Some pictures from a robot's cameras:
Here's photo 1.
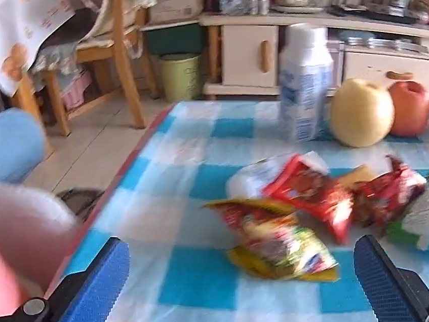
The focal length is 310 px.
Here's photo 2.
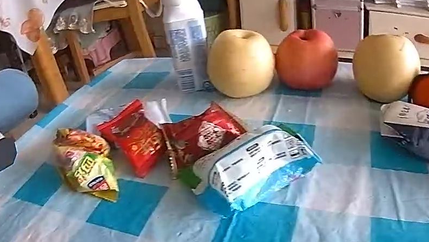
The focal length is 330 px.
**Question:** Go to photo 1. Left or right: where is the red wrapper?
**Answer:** right

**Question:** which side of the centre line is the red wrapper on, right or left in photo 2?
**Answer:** left

